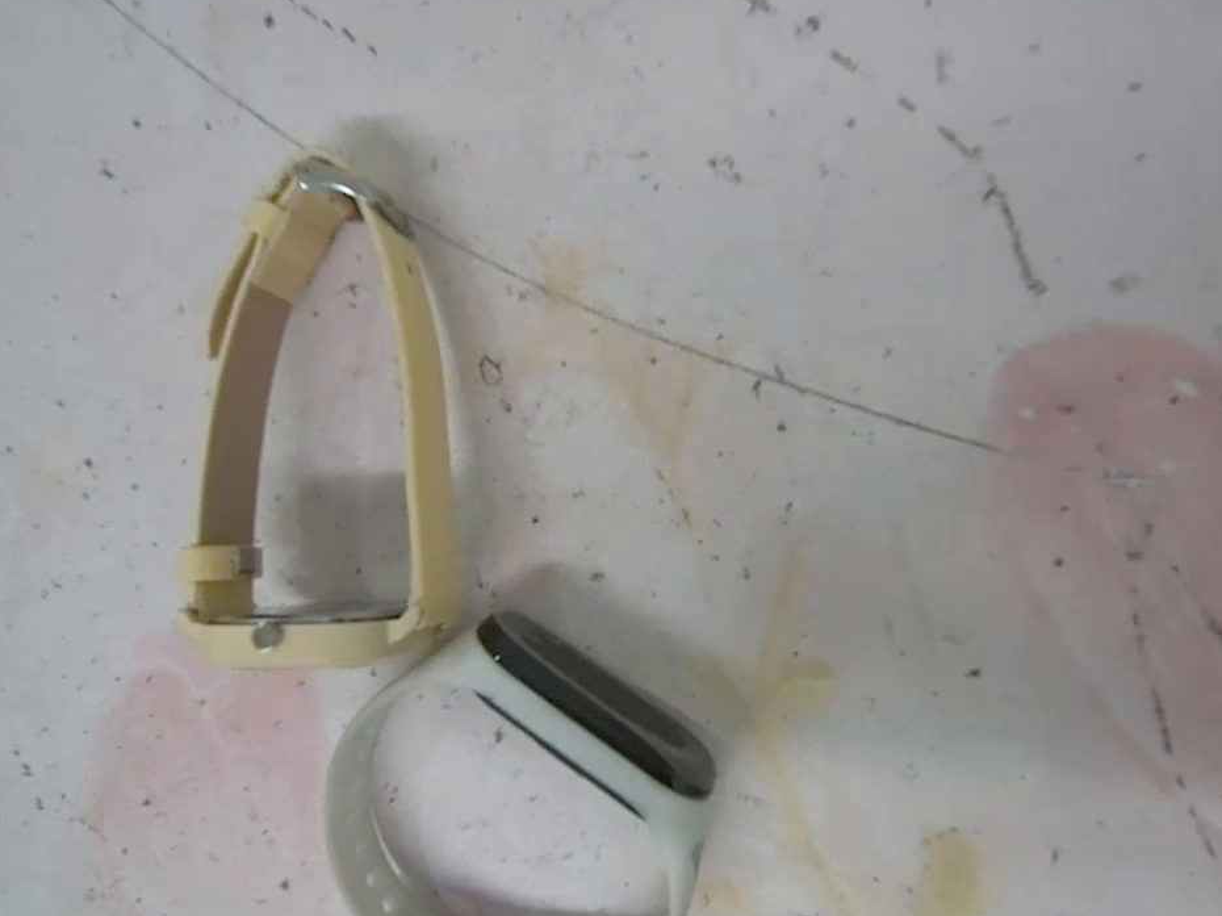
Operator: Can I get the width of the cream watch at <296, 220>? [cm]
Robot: approx. 4.0 centimeters
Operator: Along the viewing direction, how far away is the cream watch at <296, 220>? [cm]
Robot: approx. 14.5 centimeters
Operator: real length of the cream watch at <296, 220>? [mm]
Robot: approx. 75 millimeters
